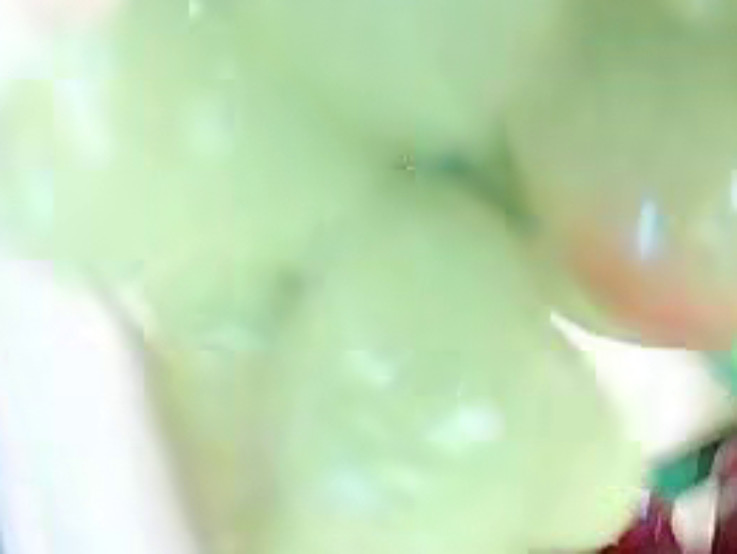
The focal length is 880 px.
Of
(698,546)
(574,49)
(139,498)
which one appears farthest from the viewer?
(698,546)

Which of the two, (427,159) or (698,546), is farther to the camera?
(698,546)

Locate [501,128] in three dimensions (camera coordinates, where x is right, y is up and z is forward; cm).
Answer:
(1.3, 1.5, 8.7)

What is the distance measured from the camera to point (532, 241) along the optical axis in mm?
96

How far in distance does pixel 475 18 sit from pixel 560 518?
0.053 meters

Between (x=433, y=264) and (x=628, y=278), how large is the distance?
20 mm

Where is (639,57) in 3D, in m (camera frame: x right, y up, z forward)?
(0.025, 0.020, 0.079)

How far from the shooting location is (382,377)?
0.300 ft

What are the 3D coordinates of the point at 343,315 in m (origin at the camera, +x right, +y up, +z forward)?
(-0.003, -0.004, 0.093)

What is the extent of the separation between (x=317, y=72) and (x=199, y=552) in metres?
0.056

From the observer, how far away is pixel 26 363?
4.37 inches

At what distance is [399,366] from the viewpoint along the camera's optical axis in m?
0.091

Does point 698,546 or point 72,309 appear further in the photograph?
point 698,546

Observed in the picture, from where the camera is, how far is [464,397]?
0.090m

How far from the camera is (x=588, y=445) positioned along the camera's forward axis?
0.315ft

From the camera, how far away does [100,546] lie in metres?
0.105

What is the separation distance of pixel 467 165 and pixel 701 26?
0.088 ft

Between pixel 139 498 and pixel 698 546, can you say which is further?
pixel 698 546

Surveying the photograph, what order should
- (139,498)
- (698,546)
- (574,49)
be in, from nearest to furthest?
(574,49) < (139,498) < (698,546)

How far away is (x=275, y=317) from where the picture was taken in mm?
103

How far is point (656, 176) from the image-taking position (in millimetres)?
79

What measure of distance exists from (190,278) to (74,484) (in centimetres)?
2.6
